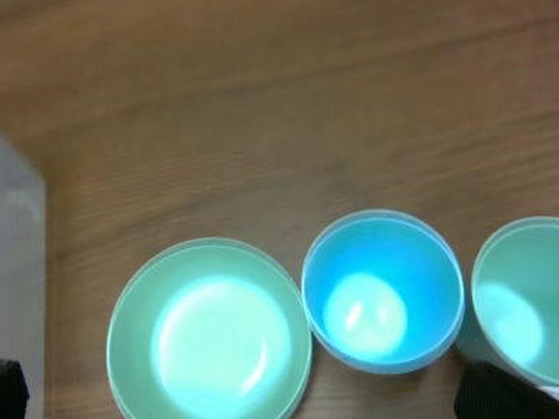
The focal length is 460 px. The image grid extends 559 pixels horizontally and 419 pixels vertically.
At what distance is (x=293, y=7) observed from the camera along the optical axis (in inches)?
16.21

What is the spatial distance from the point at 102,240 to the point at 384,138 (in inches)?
8.91

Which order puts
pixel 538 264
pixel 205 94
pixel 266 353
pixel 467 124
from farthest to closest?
pixel 205 94
pixel 467 124
pixel 266 353
pixel 538 264

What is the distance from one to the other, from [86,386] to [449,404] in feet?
0.758

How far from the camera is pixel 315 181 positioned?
13.43 inches

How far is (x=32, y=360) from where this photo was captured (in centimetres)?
28.2

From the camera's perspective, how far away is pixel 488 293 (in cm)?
29.2

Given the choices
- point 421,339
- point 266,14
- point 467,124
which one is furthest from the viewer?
point 266,14

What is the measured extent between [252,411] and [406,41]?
1.011 feet

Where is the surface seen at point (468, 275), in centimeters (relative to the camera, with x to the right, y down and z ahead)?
(12.1, 4.3, 30.5)

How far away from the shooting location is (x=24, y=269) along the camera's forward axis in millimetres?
288

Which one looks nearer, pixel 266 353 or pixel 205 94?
pixel 266 353

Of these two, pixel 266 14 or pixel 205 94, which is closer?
pixel 205 94

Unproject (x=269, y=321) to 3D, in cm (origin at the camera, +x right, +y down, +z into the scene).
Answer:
(-0.7, 7.4, 29.8)

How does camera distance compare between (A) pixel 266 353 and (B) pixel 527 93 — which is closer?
(A) pixel 266 353

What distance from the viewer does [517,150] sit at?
33.9 centimetres

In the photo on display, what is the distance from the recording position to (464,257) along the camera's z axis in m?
0.310

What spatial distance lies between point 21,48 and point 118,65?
0.110 m

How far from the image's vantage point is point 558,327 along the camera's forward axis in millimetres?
274

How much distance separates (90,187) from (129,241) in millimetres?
62

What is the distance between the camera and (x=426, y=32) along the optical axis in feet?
1.272

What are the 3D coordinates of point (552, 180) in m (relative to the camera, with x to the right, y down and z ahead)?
(0.185, -0.020, 0.328)

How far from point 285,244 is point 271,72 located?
6.04 inches
